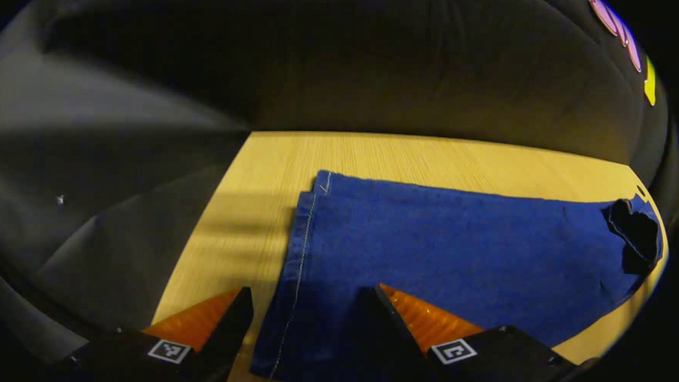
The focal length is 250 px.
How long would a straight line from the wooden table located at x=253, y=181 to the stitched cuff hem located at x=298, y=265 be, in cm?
They're about 12.4 centimetres apart.

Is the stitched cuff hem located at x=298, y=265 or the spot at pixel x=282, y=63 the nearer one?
The stitched cuff hem located at x=298, y=265, it seems.

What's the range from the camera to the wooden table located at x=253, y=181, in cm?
24.6 centimetres, roughly.

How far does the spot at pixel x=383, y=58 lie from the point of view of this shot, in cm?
Close to 21.7 centimetres.

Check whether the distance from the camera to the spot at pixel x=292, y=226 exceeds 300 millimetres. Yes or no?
No.

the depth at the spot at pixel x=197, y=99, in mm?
240 millimetres or so.

